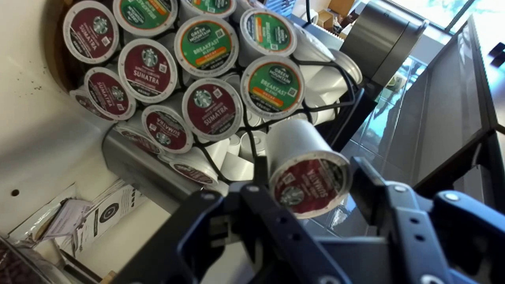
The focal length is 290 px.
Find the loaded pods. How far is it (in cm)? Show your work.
Position in the image: (213, 109)
Opposite edges: (212, 78), (212, 141)
Apparent span = 141 - 78 = 63 px
True span ≈ 4.9 cm
Depth = focal length · true span / apparent span = 290 · 4.9 / 63 = 22.6 cm
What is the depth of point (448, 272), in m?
0.072
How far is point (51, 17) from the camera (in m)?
0.251
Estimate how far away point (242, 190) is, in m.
0.123
